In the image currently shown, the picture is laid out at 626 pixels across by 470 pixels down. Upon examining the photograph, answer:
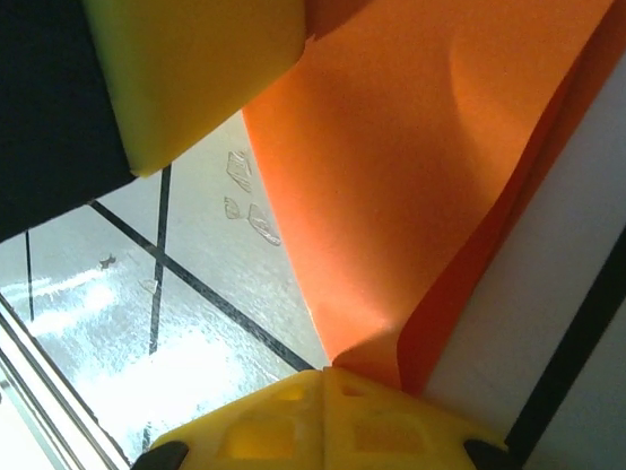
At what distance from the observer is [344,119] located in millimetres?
78

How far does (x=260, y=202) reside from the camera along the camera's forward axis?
0.099 meters

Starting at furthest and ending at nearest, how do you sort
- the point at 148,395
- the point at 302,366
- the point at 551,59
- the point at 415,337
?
the point at 148,395, the point at 302,366, the point at 415,337, the point at 551,59

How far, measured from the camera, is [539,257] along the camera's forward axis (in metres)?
0.065

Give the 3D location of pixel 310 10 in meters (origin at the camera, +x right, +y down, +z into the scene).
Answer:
(0.000, -0.039, 0.077)

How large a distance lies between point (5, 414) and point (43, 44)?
1.071ft

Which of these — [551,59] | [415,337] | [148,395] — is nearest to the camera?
[551,59]

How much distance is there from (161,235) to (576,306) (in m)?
0.104

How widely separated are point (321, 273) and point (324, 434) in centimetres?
3.2

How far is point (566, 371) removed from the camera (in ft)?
0.215

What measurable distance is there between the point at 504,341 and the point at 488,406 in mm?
13

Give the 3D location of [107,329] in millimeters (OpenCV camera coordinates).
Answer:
(-76, 35, 165)

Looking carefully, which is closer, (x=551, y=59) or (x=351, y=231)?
(x=551, y=59)

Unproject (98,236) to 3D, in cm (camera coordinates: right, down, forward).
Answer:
(-7.4, 0.1, 15.3)

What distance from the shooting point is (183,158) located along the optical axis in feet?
0.373

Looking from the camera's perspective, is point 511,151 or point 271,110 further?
point 271,110

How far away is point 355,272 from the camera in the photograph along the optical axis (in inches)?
3.28

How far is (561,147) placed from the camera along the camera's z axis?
6.0 cm

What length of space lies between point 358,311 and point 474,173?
0.108ft

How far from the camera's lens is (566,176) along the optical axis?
0.060 meters

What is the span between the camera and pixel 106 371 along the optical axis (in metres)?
0.174

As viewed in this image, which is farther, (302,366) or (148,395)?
(148,395)

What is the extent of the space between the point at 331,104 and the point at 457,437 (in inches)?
2.25
